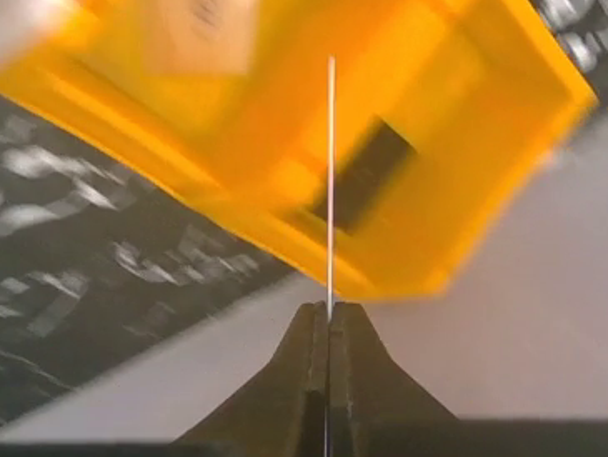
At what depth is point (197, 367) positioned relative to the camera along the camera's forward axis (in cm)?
43.8

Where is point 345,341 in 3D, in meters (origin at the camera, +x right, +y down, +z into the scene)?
(0.007, 0.018, 0.116)

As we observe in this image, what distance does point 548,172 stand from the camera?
52.9 centimetres

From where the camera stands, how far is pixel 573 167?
1.725ft

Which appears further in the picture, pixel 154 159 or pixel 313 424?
pixel 154 159

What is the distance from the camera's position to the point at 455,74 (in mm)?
432

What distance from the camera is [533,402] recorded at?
376 mm

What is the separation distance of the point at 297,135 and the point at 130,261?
12.5cm

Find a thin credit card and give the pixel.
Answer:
(330,180)

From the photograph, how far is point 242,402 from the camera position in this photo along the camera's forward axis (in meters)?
0.09

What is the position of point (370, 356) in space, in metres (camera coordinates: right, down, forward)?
(0.010, 0.019, 0.107)

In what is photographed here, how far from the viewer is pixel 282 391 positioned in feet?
0.31

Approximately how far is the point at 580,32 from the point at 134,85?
0.29 m

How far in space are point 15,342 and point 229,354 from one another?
119 mm

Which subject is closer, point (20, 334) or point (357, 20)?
point (357, 20)

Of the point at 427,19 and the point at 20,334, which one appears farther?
the point at 20,334

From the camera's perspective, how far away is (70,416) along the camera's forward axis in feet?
1.40

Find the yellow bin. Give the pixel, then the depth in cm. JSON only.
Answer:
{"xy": [250, 30], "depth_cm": 36.3}
